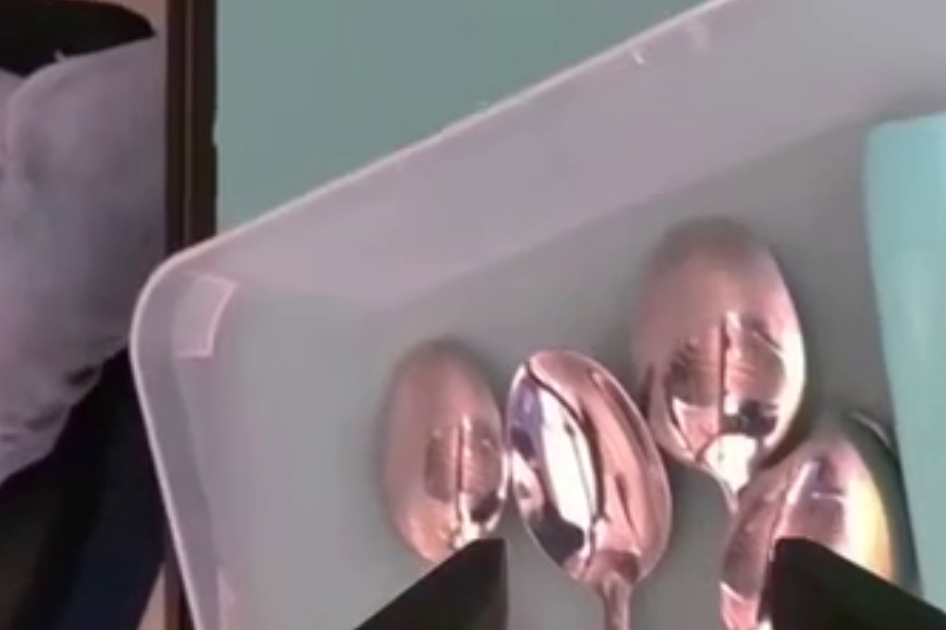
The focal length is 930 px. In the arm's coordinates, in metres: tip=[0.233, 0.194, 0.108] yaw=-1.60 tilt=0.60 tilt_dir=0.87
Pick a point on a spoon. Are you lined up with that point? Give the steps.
Spoon: at (443, 420)
Where the gripper would land if lowered vertically: (837, 528)
Gap right in the image ≈ -0.094 m
Gap up in the image ≈ 0.023 m
Image right, in the arm's axes = (cos(yaw), sin(yaw)) = (cos(-1.60), sin(-1.60)) = (-0.029, -1.000)
Image up, in the arm's axes = (-sin(yaw), cos(yaw)) = (1.000, -0.029)
Move = gap right * image right + gap up * image up = -0.094 * (-0.029, -1.000) + 0.023 * (1.000, -0.029) = (0.026, 0.093) m
Goal = tip + move = (0.233, 0.194) + (0.026, 0.093) = (0.259, 0.287) m
Distance to move = sqrt(0.026^2 + 0.093^2) = 0.097 m
Lined up (within 0.02 m)? 0.097 >= 0.02, so no
